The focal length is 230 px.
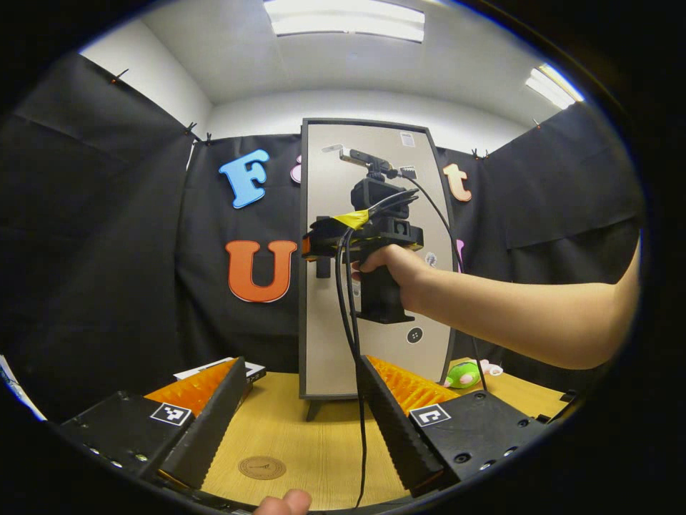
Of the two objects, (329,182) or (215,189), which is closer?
(329,182)

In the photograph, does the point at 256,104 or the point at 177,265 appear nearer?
the point at 177,265

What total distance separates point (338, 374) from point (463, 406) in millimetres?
483

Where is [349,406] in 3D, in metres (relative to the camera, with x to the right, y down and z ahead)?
(0.044, 0.547, 0.598)

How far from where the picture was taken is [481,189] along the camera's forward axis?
116.7cm

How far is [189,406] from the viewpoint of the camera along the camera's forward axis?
0.213 feet

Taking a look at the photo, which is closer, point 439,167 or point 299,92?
point 439,167

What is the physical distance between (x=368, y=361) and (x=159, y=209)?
3.255ft

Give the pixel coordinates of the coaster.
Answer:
[261,468]

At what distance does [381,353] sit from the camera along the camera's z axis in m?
0.486

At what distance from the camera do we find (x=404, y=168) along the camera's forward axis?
54.6 centimetres

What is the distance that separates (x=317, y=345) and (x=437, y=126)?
1.891 metres

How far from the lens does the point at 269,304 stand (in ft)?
3.092

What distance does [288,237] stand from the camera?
1.009m

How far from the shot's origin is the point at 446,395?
8.9 cm

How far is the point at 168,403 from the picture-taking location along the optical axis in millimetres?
60

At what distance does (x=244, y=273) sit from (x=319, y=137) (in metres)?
0.714

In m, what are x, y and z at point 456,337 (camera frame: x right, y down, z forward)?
(0.621, 0.468, 1.043)
